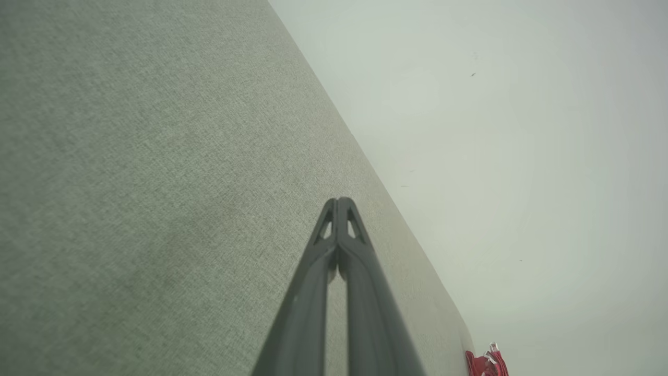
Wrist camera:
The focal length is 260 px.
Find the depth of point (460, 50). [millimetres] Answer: 495 mm
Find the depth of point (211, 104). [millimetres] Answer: 206 mm
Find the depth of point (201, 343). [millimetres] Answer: 140 mm
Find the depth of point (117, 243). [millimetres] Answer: 124 mm
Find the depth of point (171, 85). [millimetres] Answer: 182 mm
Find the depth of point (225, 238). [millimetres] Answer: 172 mm
